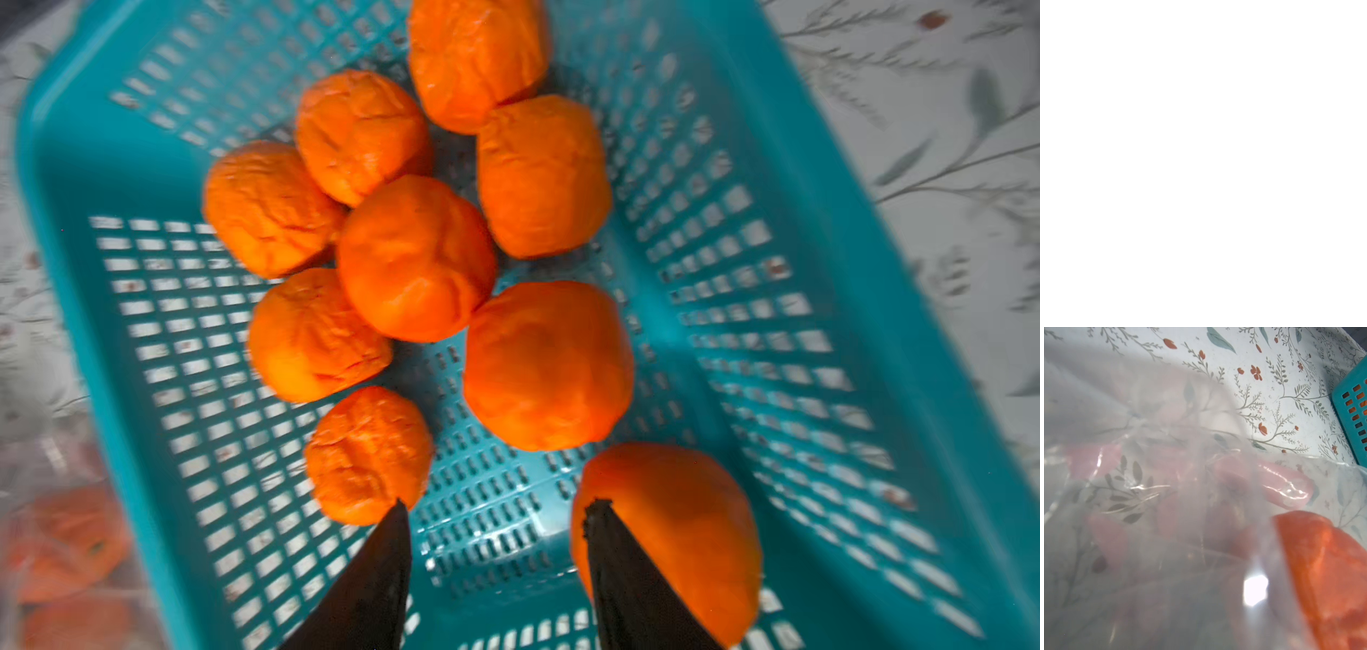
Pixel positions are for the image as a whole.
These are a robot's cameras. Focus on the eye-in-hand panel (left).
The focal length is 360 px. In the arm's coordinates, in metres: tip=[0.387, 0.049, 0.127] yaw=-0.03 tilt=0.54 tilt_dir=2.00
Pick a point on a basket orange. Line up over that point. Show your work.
Basket orange: at (692, 506)
Where the gripper would land: (539, 459)
Gap right in the image: about 0.056 m
Gap up in the image: about -0.013 m
Image right, in the arm's axes = (cos(yaw), sin(yaw)) = (cos(-0.03), sin(-0.03)) = (1.000, -0.030)
Image up, in the arm's axes = (-sin(yaw), cos(yaw)) = (0.030, 1.000)
Move = gap right * image right + gap up * image up = 0.056 * (1.000, -0.030) + (-0.013) * (0.030, 1.000) = (0.056, -0.015) m
New position = tip + move = (0.387, 0.049) + (0.056, -0.015) = (0.443, 0.034) m
Length of the move = sqrt(0.056^2 + (-0.015)^2) = 0.058 m
Lined up before moving (within 0.02 m)? 0.058 >= 0.02, so no
